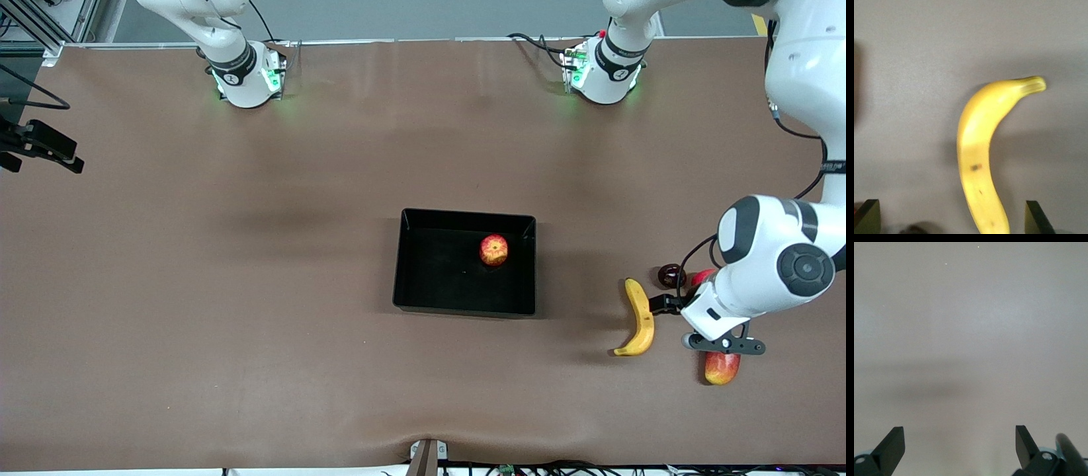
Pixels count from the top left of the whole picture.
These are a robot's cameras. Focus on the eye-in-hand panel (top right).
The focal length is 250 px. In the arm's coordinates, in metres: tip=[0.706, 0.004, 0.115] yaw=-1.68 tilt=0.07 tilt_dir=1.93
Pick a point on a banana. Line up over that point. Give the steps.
Banana: pixel (984, 156)
Spot straight below the gripper: (962, 173)
Offset right in the image ≈ 0.022 m
Offset up in the image ≈ 0.016 m
Image right, in the arm's axes = (cos(yaw), sin(yaw)) = (cos(-1.68), sin(-1.68)) = (-0.109, -0.994)
Image up, in the arm's axes = (-sin(yaw), cos(yaw)) = (0.994, -0.109)
Move = offset right × image right + offset up × image up = 0.022 × (-0.109, -0.994) + 0.016 × (0.994, -0.109) = (0.014, -0.024) m
Goal = tip + move = (0.706, 0.004) + (0.014, -0.024) = (0.720, -0.020) m
Length of the move = √(0.014² + (-0.024)²) = 0.028 m
Lined up to begin with (within 0.02 m)? 0.028 ≥ 0.02, so no
